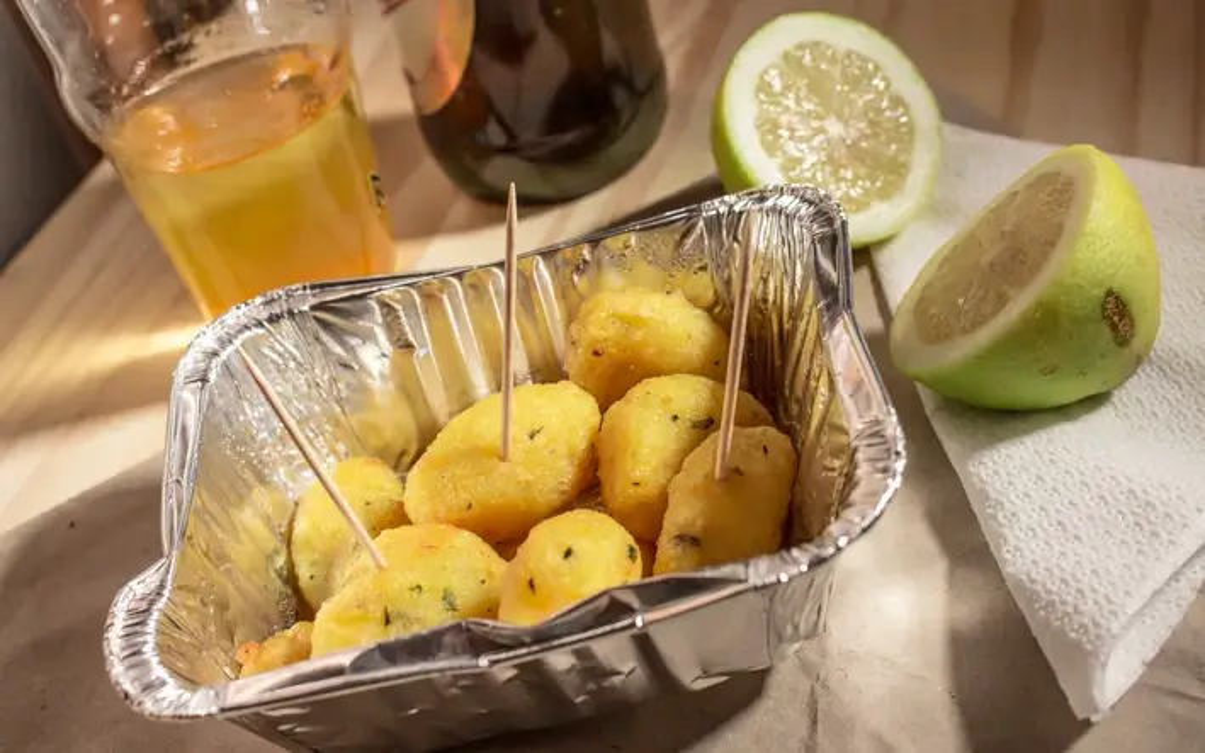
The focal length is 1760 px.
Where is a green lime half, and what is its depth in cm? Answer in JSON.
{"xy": [830, 119], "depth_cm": 42.2}
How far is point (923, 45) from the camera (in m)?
0.48
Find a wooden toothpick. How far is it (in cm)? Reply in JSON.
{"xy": [510, 317], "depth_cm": 34.1}
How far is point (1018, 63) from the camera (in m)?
0.47
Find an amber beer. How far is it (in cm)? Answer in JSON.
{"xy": [257, 172], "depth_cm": 38.9}
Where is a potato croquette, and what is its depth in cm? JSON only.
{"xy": [514, 481], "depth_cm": 34.8}
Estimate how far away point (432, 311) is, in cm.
37.7
